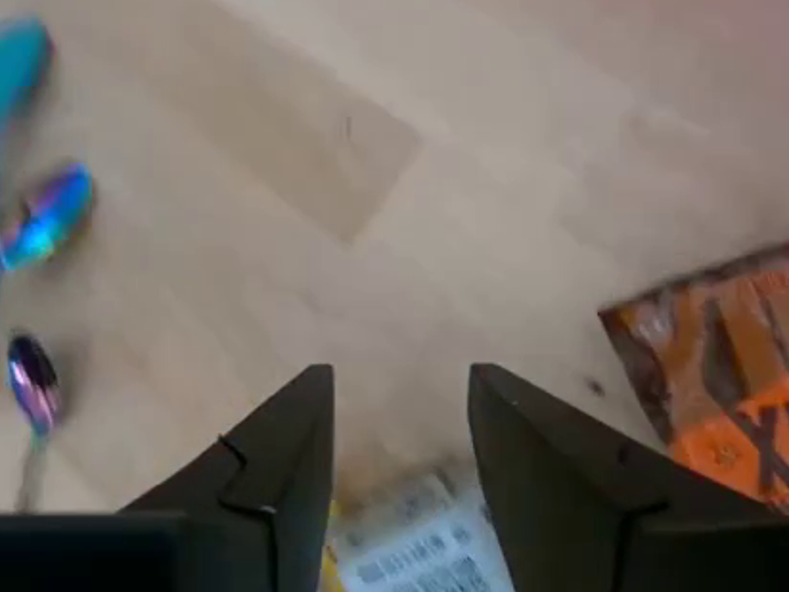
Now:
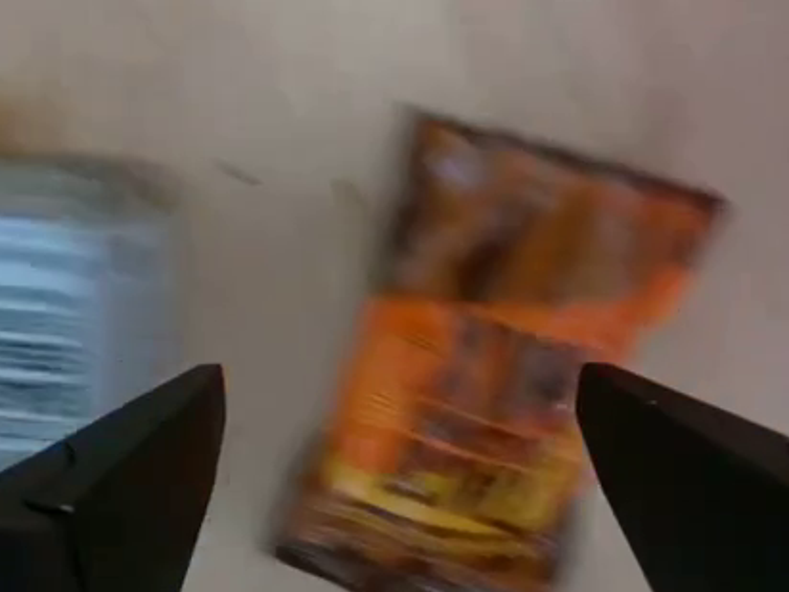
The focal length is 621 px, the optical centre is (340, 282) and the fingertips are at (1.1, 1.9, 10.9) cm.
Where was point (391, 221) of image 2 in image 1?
[637, 387]
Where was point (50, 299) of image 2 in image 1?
[471, 566]
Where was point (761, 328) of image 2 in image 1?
out of view
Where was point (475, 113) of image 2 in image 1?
[635, 286]
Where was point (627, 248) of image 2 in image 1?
out of view
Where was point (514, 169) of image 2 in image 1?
[694, 299]
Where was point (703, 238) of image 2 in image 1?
out of view
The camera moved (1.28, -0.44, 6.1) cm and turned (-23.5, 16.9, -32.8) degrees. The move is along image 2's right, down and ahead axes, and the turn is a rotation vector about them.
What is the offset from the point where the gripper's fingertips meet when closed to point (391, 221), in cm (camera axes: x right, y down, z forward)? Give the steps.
In image 1: (637, 387)
Lens distortion: small, but there's too little parallax to triangulate reliably
Depth by eye ≈ 14.7 cm
Right of the camera = (x − centre x) × depth ÷ focal length = (391 − 340) × 14.7 ÷ 621 = 1.2 cm
Down from the camera = (y − centre y) × depth ÷ focal length = (221 − 282) × 14.7 ÷ 621 = -1.4 cm
From the fingertips = (right, down, depth) − fingertips = (1.2, -1.4, 14.7) − (1.1, 1.9, 10.9) = (0.1, -3.3, 3.8) cm
Is that point where the fingertips would close? no
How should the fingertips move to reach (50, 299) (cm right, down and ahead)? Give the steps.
In image 1: (471, 566)
Lens distortion: small
Corrected for the turn = (471, 566) rotated by (23.5, -16.9, 32.8) degrees = (198, 279)
Disparity in x = 198 − 50 = 148 px
Pixels from centre = 198 − 340 = -142 px
Depth = (focal length × move right − pixels from centre × move ahead) ÷ disparity = (621 × 1.28 − (-142) × 6.1) ÷ 148 = (794.88 − (-866.2)) ÷ 148 = 1661.08 ÷ 148 = 11.2 cm
Right of the camera = (x − centre x) × depth ÷ focal length = (50 − 340) × 11.2 ÷ 621 = -5.2 cm
Down from the camera = (y − centre y) × depth ÷ focal length = (299 − 282) × 11.2 ÷ 621 = 0.3 cm
From the fingertips = (right, down, depth) − fingertips = (-5.2, 0.3, 11.2) − (1.1, 1.9, 10.9) = (-6.3, -1.6, 0.3) cm
Is that point where the fingertips would close? no
